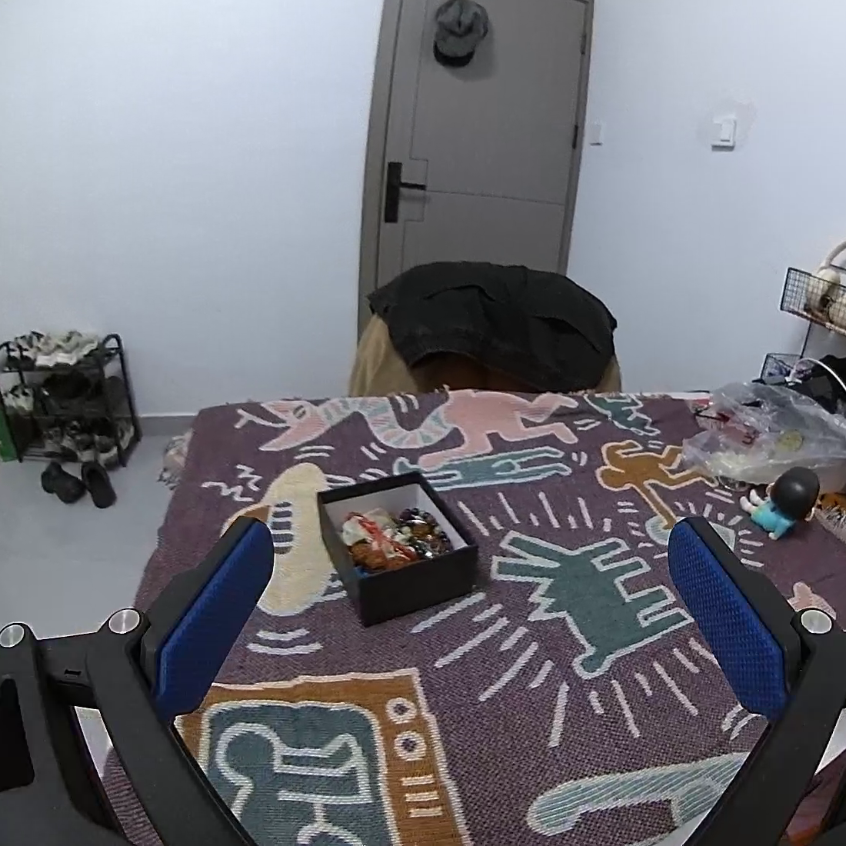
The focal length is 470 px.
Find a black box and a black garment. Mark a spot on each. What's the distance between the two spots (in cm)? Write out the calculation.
Black box: at (380, 597), depth ≈ 33.0 cm
Black garment: at (534, 327), depth ≈ 89.9 cm
Offset in the image plane ≈ 33.1 cm
Depth offset = 89.9 − 33.0 = 56.9 cm
Straight-line distance = √(offset in the image plane² + depth offset²) = √(33.1² + 56.9²) = 65.8 cm
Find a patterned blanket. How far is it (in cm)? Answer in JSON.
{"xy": [560, 705], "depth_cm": 28.1}
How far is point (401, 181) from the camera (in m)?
1.67
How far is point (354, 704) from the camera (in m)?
0.27
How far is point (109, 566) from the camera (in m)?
1.08
